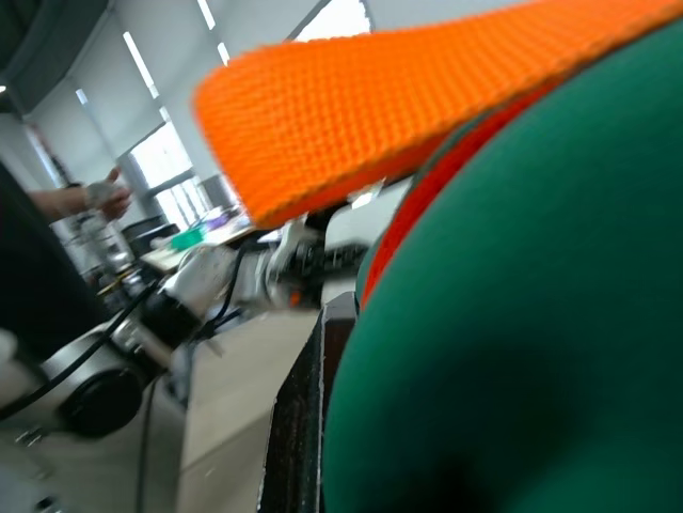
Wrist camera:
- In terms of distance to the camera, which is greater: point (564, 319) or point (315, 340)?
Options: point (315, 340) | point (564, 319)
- point (315, 340)
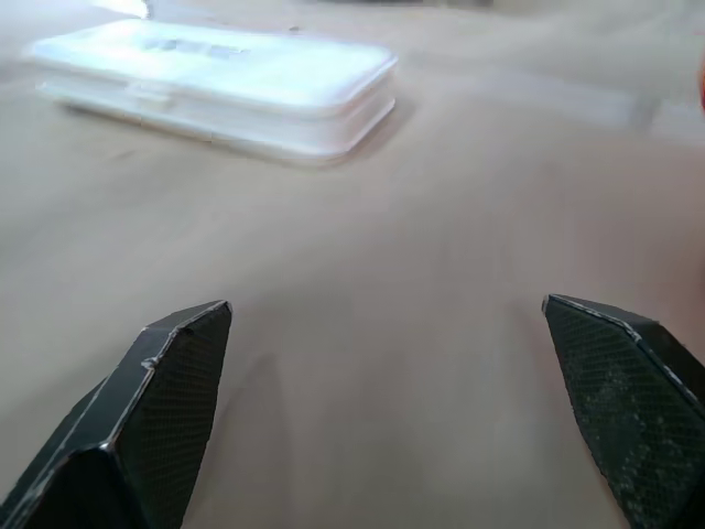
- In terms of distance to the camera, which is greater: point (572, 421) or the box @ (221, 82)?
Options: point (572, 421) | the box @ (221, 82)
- the box @ (221, 82)
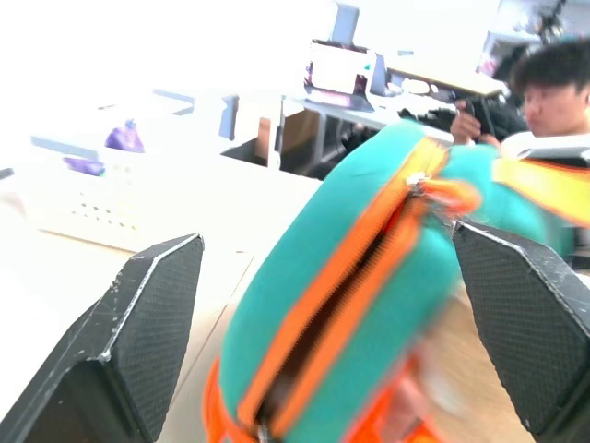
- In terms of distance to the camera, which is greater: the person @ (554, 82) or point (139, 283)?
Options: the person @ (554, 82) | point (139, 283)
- the person @ (554, 82)
